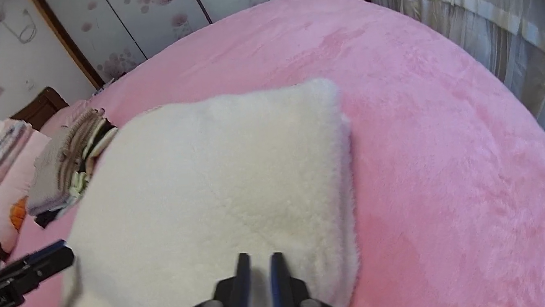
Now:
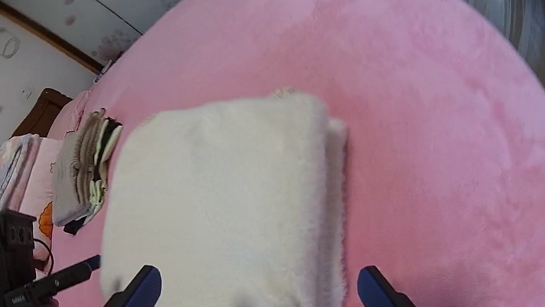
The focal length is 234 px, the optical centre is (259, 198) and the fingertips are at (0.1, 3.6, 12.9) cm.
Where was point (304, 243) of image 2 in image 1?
[323, 206]
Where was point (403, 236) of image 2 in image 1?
[412, 205]
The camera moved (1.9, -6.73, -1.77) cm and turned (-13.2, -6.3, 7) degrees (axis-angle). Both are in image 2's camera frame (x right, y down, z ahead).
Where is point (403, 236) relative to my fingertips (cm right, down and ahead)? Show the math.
Match in image 1: (412, 205)
Lens distortion: too large to triangulate
Depth by eye ≈ 14.1 cm
Right of the camera ≈ 10.2 cm
Down from the camera ≈ 2.7 cm
Offset = (right, down, depth) − fingertips = (10.2, 2.7, 14.1) − (0.1, 3.6, 12.9) = (10.1, -0.9, 1.2) cm
Between the fingers? no
